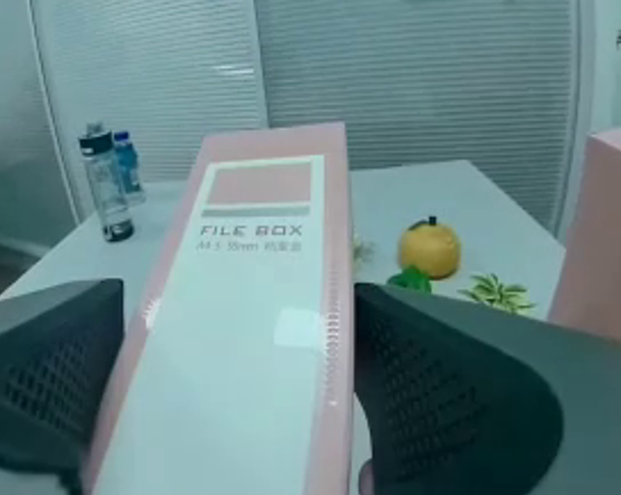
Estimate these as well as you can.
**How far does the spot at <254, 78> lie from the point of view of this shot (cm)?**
About 107.3 centimetres.

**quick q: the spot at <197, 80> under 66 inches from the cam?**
yes

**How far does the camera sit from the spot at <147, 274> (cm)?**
Roughly 60.4 centimetres from the viewpoint.

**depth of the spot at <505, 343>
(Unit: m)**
Close to 0.065 metres.

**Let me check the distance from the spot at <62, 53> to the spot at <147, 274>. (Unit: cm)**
Approximately 125.4 centimetres.

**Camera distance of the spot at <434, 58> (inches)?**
Around 39.0 inches.

